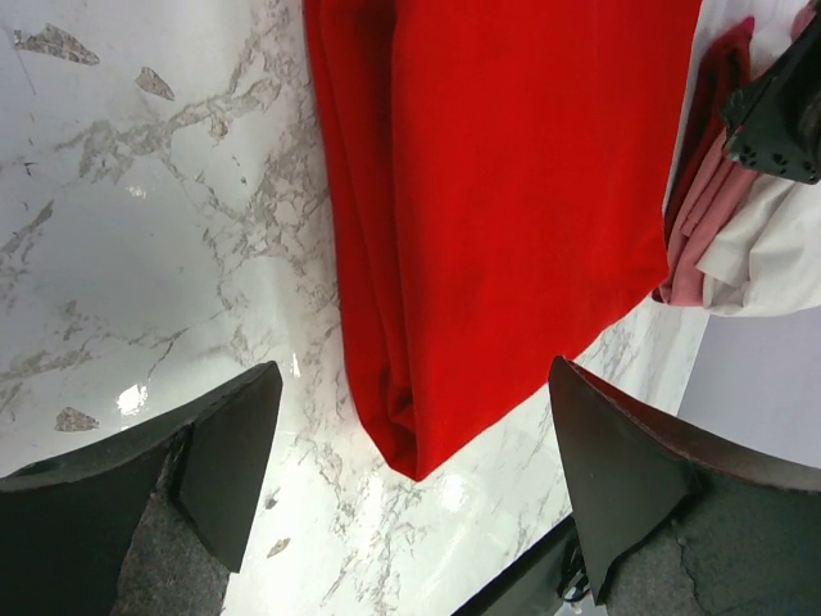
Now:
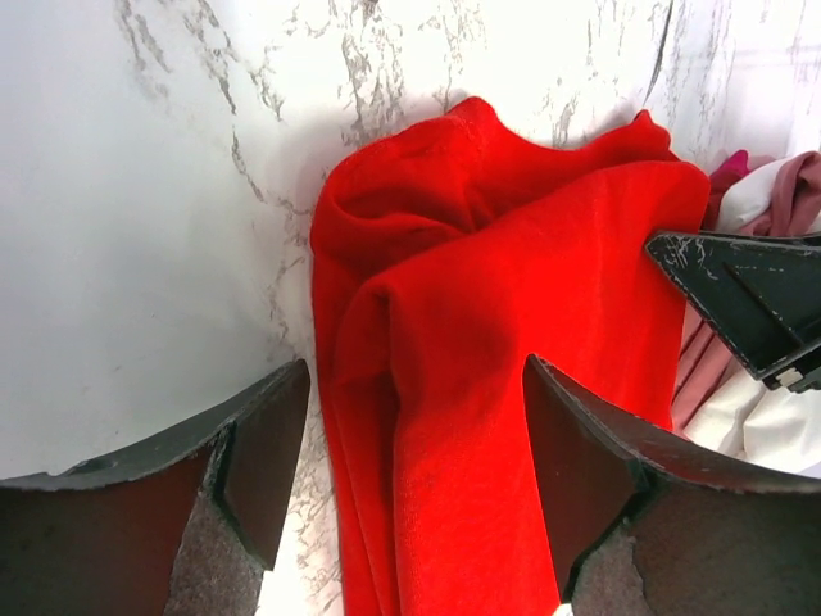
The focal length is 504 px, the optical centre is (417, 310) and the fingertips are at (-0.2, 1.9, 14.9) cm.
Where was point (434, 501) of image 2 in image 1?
[436, 135]
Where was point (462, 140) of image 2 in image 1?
out of view
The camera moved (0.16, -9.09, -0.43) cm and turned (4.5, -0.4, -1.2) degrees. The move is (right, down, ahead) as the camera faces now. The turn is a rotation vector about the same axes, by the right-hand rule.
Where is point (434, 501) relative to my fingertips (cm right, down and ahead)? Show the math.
In image 1: (436, 135)
Lens distortion: small
Without the rotation = (436, 135) rotated by (-4.5, 0.4, 1.2) degrees = (442, 179)
Parallax in y = 179 - 501 = -322 px
Pixels from centre = 179 - 310 = -131 px
Depth = (focal length * move down - pixels from centre * move ahead) / parallax = (504 * (-9.09) - (-131) * (-0.43)) / (-322) = (-4581.36 - 56.33) / (-322) = -4637.69 / (-322) = 14.4 cm
Right of the camera = (x - centre x) * depth / focal length = (434 - 417) * 14.4 / 504 = 0.5 cm
Down from the camera = (y - centre y) * depth / focal length = (501 - 310) * 14.4 / 504 = 5.5 cm
Offset = (right, down, depth) - fingertips = (0.5, 5.5, 14.4) - (-0.2, 1.9, 14.9) = (0.7, 3.6, -0.5) cm
Between the fingers? no
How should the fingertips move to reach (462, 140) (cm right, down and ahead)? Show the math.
In image 1: out of view, so can't triangulate
Estimated depth ≈ 15.3 cm
Right of the camera = (x - centre x) * depth / focal length = (462 - 417) * 15.3 / 504 = 1.4 cm
Down from the camera = (y - centre y) * depth / focal length = (140 - 310) * 15.3 / 504 = -5.2 cm
Offset = (right, down, depth) - fingertips = (1.4, -5.2, 15.3) - (-0.2, 1.9, 14.9) = (1.6, -7.1, 0.4) cm
Between the fingers? no
